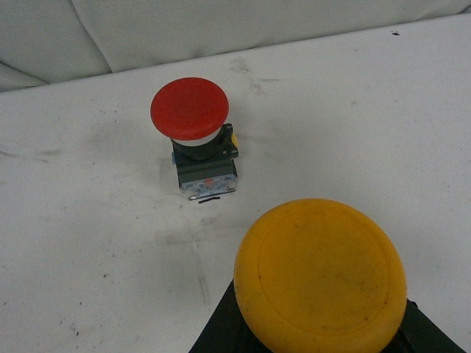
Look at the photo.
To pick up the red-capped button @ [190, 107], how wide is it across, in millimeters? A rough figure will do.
38
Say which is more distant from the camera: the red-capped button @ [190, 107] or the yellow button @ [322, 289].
red-capped button
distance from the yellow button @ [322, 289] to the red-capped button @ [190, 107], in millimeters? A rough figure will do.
125
